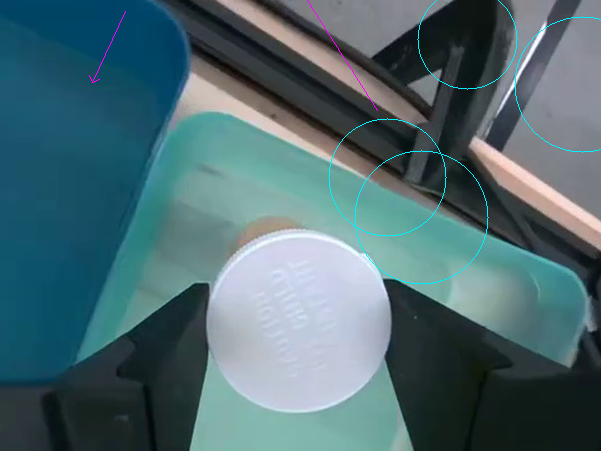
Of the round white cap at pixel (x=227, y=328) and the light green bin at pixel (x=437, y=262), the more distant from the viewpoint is the light green bin.
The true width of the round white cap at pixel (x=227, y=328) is 4.4 centimetres.
